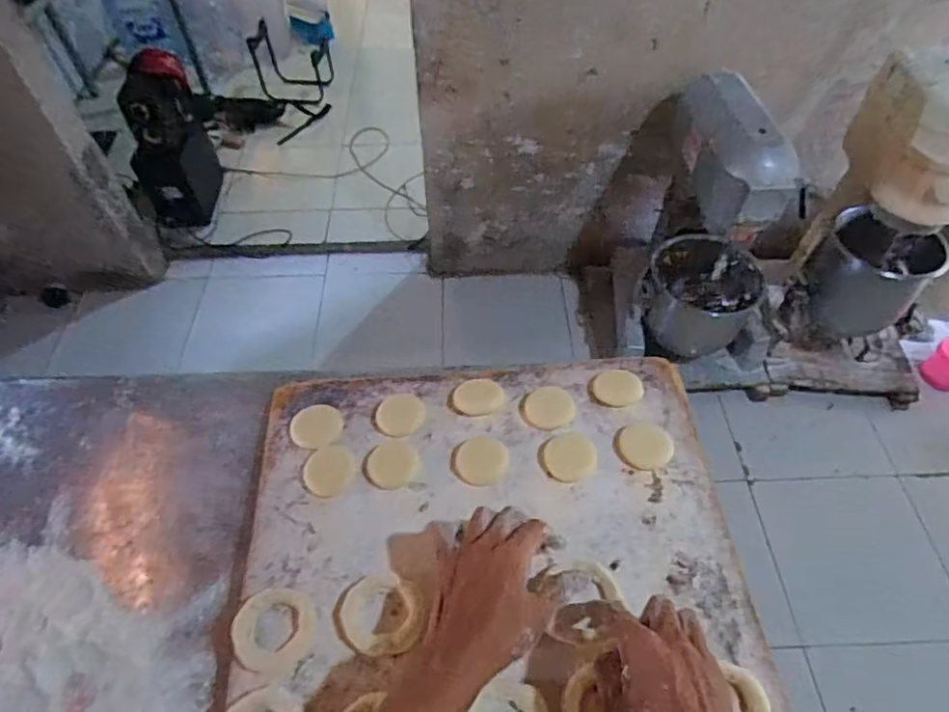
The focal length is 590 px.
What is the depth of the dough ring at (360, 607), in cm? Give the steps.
Opposite edges: (335, 615), (419, 615)
Actual span ~ 6.8 cm
Apparent span = 419 - 335 = 84 px
Depth = focal length * actual span / apparent span = 590 * 6.8 / 84 = 47.8 cm
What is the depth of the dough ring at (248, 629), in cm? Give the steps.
Opposite edges: (273, 588), (273, 676)
Actual span ~ 7.0 cm
Apparent span = 676 - 588 = 88 px
Depth = focal length * actual span / apparent span = 590 * 7.0 / 88 = 46.9 cm
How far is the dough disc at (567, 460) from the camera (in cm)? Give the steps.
Opposite edges: (539, 457), (597, 457)
Actual span ~ 5.5 cm
Apparent span = 597 - 539 = 58 px
Depth = focal length * actual span / apparent span = 590 * 5.5 / 58 = 55.9 cm
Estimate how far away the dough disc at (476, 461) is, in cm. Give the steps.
Opposite edges: (451, 460), (509, 460)
Actual span ~ 5.4 cm
Apparent span = 509 - 451 = 58 px
Depth = focal length * actual span / apparent span = 590 * 5.4 / 58 = 54.9 cm
